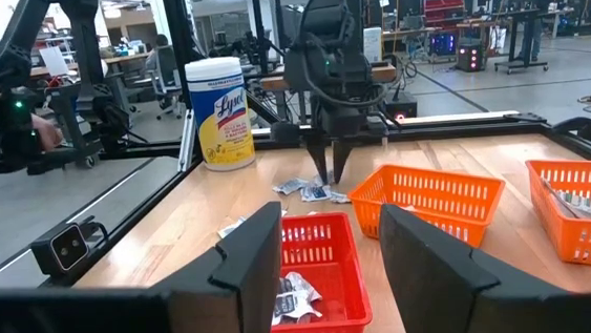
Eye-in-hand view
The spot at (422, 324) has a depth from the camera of 7.6 cm.
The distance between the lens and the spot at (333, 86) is 46.3 cm.
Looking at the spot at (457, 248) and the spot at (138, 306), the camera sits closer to the spot at (138, 306).
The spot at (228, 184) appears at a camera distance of 69.2 cm.
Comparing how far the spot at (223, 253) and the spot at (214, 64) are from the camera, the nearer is the spot at (223, 253).
